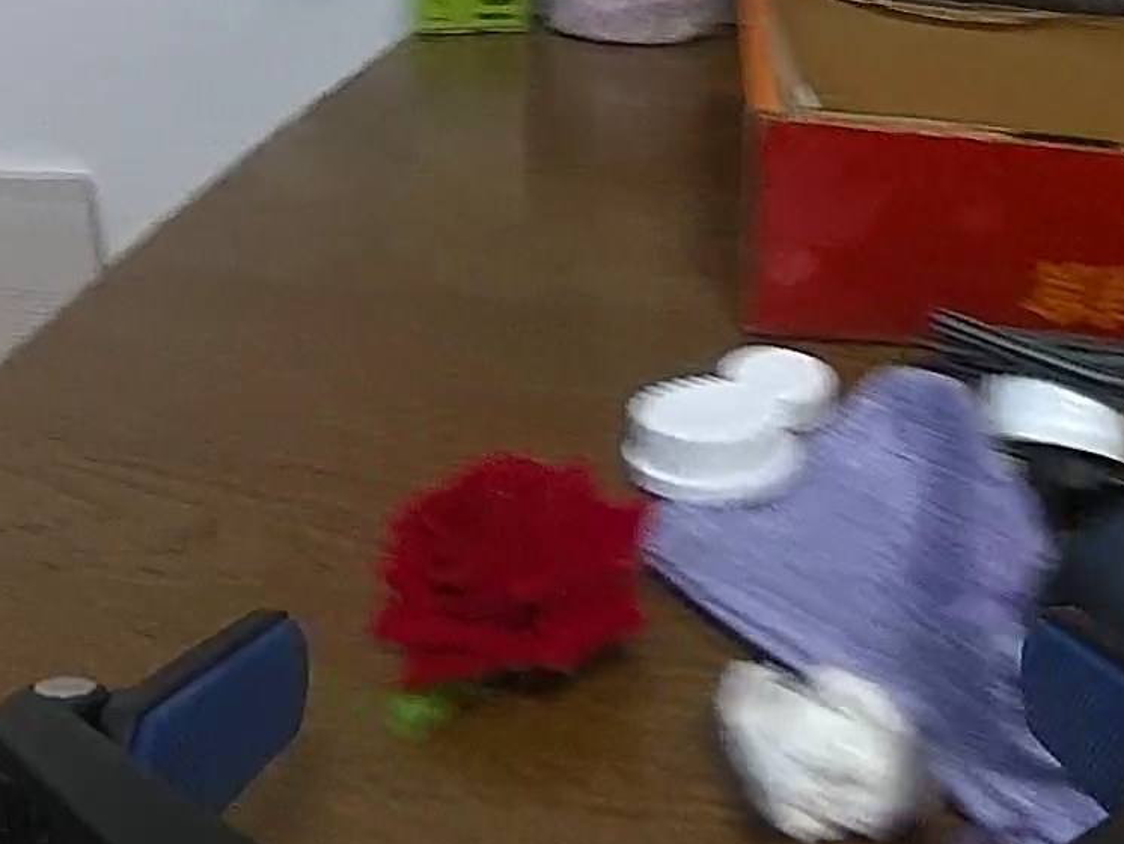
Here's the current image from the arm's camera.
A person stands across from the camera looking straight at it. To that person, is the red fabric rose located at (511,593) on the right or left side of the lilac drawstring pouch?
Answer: right
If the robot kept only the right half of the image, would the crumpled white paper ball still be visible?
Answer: yes
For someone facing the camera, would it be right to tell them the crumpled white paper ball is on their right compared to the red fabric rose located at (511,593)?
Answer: no
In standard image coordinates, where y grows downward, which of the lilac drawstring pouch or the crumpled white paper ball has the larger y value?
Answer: the crumpled white paper ball
